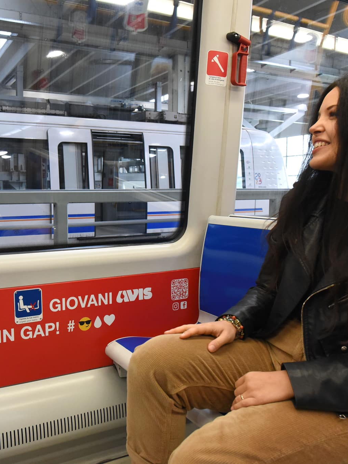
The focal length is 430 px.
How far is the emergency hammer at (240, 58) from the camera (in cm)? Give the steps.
Edges: (236, 32), (242, 86)
True span across the line of sight ≈ 25.2 cm
Span in the image = sqrt((242 - 236)^2 + (86 - 32)^2) = 54 px
Distance = focal length * true span / span in the image = 430 * 25.2 / 54 = 200.7 cm
